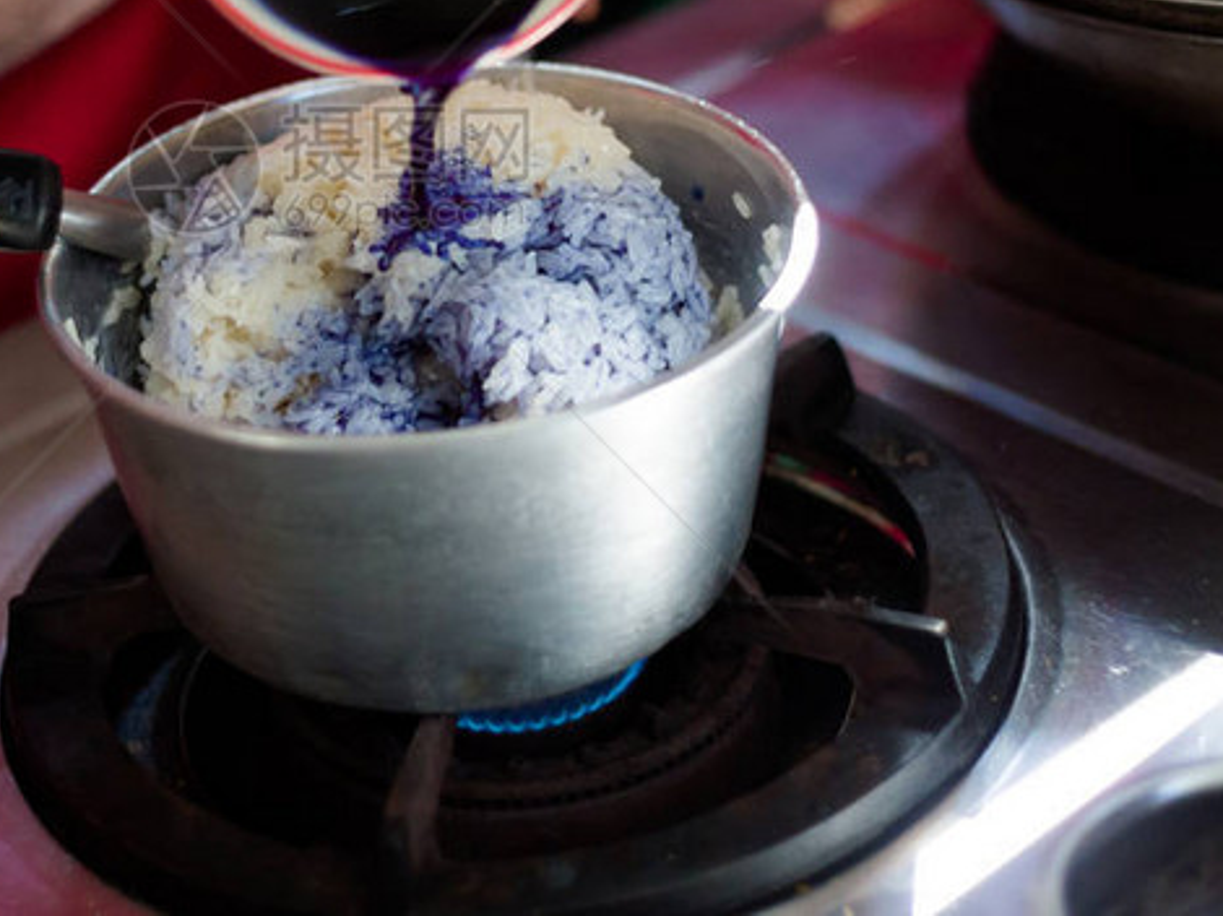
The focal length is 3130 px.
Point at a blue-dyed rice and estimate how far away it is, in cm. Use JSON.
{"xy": [456, 313], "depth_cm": 72.1}
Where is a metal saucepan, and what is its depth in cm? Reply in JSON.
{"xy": [474, 498], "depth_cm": 65.5}
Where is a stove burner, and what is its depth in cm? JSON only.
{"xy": [563, 792], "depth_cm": 70.1}
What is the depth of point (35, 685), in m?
0.74
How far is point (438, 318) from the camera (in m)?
0.73
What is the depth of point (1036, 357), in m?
0.84
